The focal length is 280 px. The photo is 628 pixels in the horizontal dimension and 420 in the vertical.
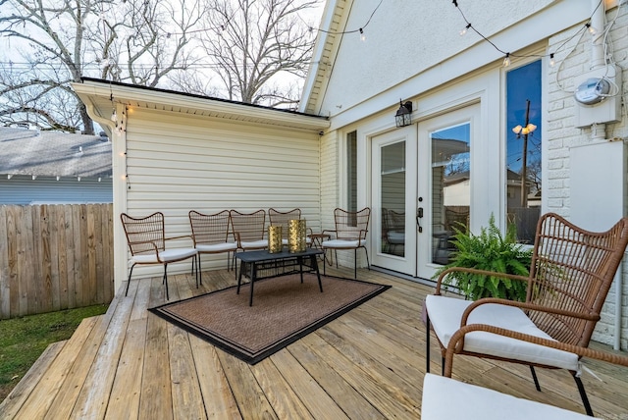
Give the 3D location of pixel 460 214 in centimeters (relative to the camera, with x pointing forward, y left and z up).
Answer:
(331, -171, -5)

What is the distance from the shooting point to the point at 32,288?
383cm

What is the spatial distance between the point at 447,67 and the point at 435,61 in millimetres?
204

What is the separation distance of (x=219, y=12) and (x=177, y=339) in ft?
27.8

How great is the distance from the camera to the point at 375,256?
4570 mm

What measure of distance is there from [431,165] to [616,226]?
243 centimetres

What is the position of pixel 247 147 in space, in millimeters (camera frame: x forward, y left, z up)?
(4973, 1161, 1092)

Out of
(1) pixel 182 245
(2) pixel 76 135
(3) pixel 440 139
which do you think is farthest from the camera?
(2) pixel 76 135

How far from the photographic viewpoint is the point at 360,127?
4.72 m

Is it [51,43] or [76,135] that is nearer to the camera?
[51,43]

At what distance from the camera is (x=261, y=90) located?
8992mm

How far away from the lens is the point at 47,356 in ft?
6.44

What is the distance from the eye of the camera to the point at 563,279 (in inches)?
59.5

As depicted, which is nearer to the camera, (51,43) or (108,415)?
(108,415)

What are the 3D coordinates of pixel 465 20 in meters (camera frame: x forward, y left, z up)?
(2.98, -1.59, 1.99)

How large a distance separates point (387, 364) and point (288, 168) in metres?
4.06

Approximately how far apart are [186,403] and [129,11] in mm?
8951

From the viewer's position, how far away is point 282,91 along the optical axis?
912 cm

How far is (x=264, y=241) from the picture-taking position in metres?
4.54

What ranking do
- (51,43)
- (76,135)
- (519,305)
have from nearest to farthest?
(519,305), (51,43), (76,135)

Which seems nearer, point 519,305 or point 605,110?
point 519,305

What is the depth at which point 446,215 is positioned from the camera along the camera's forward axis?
3.46m

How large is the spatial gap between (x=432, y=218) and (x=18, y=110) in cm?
1067
